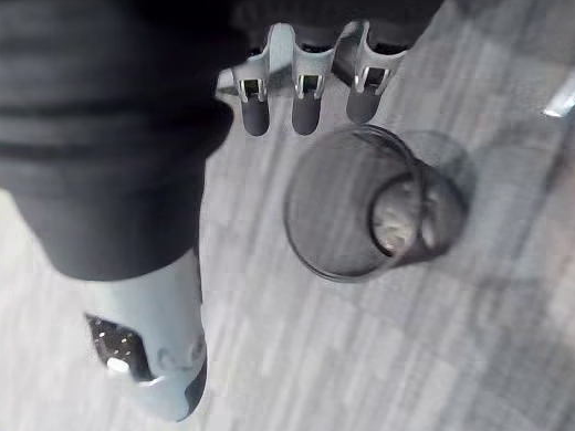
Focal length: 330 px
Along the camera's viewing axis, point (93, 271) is 5.9 cm out.
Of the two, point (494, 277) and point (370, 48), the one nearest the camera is point (370, 48).
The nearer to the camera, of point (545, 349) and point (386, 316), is point (545, 349).
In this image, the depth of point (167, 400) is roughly 8.9 cm.
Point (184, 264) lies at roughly 6.6 cm from the camera.
